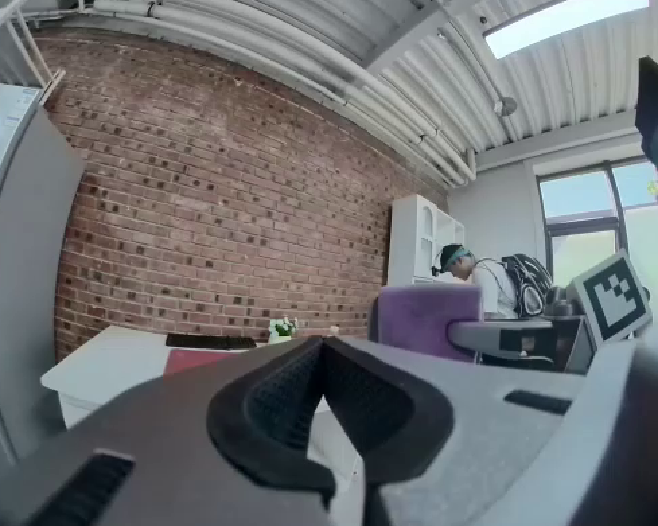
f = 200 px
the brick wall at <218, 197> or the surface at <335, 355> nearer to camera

the surface at <335, 355>

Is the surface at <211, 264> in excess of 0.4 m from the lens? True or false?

true

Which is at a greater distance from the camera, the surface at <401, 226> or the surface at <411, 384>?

the surface at <401, 226>

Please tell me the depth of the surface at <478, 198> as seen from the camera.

2.241 m

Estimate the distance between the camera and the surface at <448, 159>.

2.006 m

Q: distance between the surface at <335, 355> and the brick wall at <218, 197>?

1.154 m

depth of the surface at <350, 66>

0.985 m

